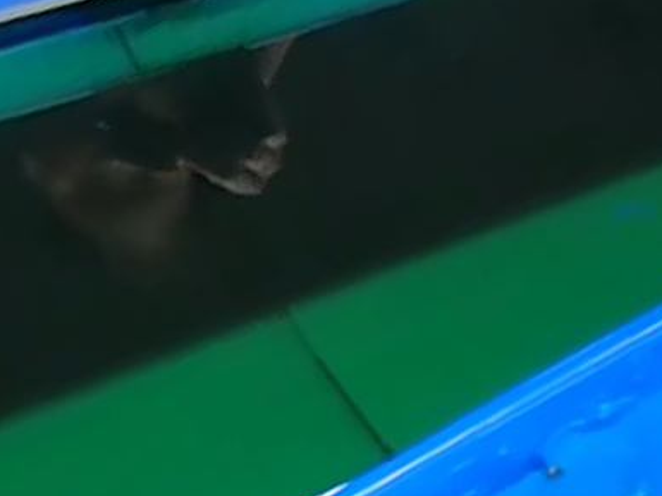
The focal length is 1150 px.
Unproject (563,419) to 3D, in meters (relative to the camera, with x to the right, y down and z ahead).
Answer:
(0.086, 0.064, 0.419)

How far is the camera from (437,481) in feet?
1.320

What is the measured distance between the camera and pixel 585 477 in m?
0.401

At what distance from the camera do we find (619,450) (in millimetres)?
409

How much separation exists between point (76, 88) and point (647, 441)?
1.488 feet

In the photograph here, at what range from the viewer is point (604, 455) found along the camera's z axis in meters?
0.408

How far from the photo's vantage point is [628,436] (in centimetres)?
41.4

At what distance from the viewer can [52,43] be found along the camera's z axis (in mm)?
721

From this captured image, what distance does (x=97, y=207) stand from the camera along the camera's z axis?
1185 millimetres

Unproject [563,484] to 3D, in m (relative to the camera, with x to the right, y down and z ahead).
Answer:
(0.082, 0.085, 0.401)

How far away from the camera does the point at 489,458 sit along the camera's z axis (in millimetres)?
408

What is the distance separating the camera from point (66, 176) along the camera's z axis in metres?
1.171

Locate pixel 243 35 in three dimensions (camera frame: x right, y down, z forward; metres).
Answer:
(-0.054, -0.136, 0.778)
